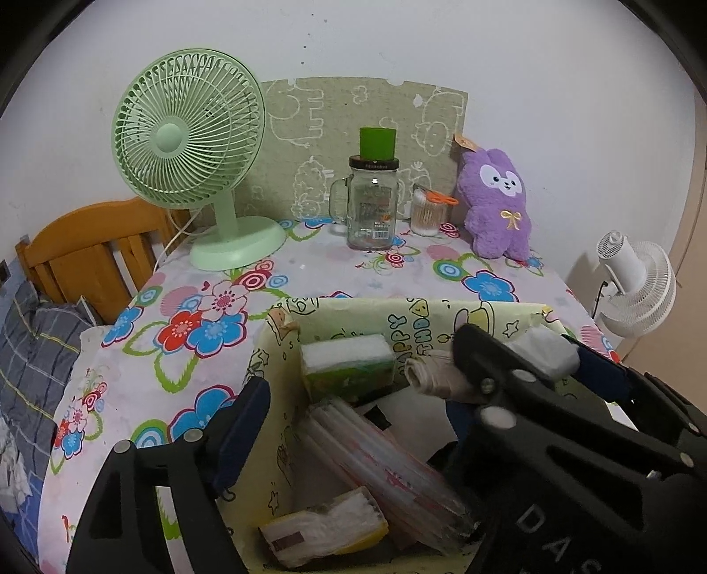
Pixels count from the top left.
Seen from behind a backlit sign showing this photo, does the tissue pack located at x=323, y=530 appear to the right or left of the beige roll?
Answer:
right
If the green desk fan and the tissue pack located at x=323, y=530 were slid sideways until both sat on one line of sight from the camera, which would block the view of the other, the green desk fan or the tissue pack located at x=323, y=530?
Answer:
the tissue pack
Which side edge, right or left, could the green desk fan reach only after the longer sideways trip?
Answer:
right
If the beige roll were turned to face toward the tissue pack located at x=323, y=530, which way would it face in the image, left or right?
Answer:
left
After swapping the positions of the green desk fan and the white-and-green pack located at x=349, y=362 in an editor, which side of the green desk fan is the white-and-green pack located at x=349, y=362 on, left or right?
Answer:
left
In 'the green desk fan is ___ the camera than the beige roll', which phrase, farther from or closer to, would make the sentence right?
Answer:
farther from
